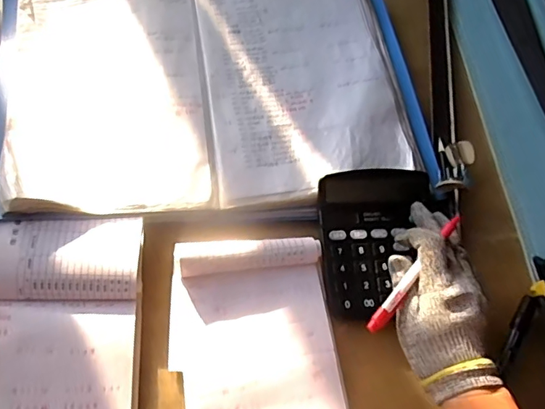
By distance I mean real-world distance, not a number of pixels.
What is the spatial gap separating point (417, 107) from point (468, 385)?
31.6cm

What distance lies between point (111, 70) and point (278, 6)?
0.223 metres

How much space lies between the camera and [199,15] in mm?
574

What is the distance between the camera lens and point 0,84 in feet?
1.640

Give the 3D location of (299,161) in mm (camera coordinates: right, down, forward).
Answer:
(27, -46, 517)

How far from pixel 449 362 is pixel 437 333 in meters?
0.023

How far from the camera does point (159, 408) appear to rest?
1.408 feet

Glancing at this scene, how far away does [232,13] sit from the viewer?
1.924ft

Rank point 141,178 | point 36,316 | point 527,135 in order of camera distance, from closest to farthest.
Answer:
point 36,316 → point 141,178 → point 527,135

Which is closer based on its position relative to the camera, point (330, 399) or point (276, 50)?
point (330, 399)

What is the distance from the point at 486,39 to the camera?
66.4 cm

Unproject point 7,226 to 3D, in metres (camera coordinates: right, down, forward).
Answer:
(-0.250, 0.021, 0.432)

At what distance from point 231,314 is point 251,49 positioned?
311 millimetres

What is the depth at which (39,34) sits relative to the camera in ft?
1.764

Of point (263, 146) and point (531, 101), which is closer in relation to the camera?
point (263, 146)

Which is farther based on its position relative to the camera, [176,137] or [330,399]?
[176,137]

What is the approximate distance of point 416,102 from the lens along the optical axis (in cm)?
58.9

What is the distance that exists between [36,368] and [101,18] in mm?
402

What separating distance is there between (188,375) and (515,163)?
0.440m

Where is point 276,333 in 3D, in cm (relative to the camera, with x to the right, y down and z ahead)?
(0.2, 11.8, 45.0)

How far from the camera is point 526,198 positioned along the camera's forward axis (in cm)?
57.5

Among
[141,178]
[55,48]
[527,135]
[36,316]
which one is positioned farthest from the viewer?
[527,135]

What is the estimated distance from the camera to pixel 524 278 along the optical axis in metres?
0.551
